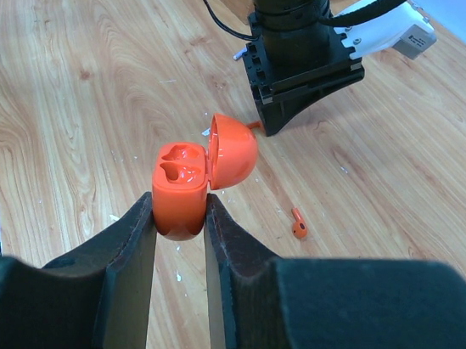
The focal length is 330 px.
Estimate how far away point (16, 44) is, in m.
0.440
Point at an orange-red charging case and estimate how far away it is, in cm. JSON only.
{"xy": [185, 168], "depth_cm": 12.4}
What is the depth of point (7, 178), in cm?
32.6
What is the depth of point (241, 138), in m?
0.119
